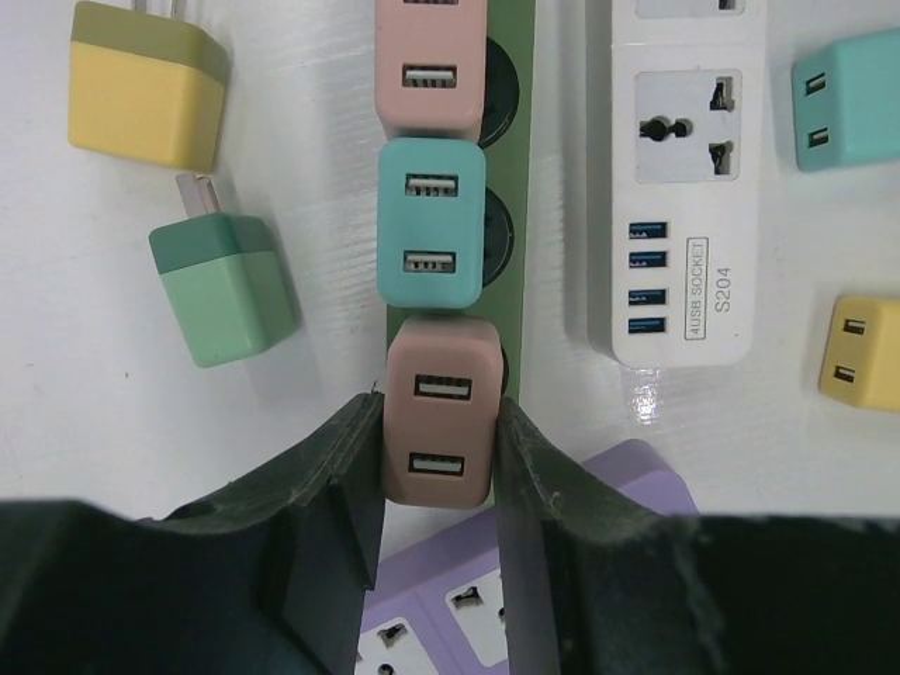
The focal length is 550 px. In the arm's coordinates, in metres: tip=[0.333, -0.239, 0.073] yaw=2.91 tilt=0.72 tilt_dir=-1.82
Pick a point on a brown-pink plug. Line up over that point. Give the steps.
Brown-pink plug: at (442, 415)
Spot straight below the gripper: (439, 402)
Offset right in the picture ≈ 0.002 m
Offset up in the picture ≈ 0.005 m (measured parallel to the ground, though from here the point appears below the landing spot)
Picture right, in the arm's axes = (cos(yaw), sin(yaw)) = (cos(2.91), sin(2.91)) = (-0.973, 0.230)
Picture up, in the arm's axes = (-sin(yaw), cos(yaw)) = (-0.230, -0.973)
Move = offset right × picture right + offset up × picture up = 0.002 × (-0.973, 0.230) + 0.005 × (-0.230, -0.973) = (-0.003, -0.004) m
New position = tip + move = (0.333, -0.239) + (-0.003, -0.004) = (0.330, -0.243) m
Length of the move = √((-0.003)² + (-0.004)²) = 0.005 m
Lined up already (within 0.02 m)? 0.005 < 0.02, so yes
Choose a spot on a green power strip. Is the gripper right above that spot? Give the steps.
Green power strip: at (508, 303)
Spot straight below the gripper: (439, 402)
Offset right in the picture ≈ 0.022 m
Offset up in the picture ≈ 0.024 m
Picture right, in the arm's axes = (cos(yaw), sin(yaw)) = (cos(2.91), sin(2.91)) = (-0.973, 0.230)
Picture up, in the arm's axes = (-sin(yaw), cos(yaw)) = (-0.230, -0.973)
Move = offset right × picture right + offset up × picture up = 0.022 × (-0.973, 0.230) + 0.024 × (-0.230, -0.973) = (-0.027, -0.018) m
New position = tip + move = (0.333, -0.239) + (-0.027, -0.018) = (0.306, -0.257) m
Length of the move = √((-0.027)² + (-0.018)²) = 0.032 m
Lined up (within 0.02 m)? 0.032 ≥ 0.02, so no
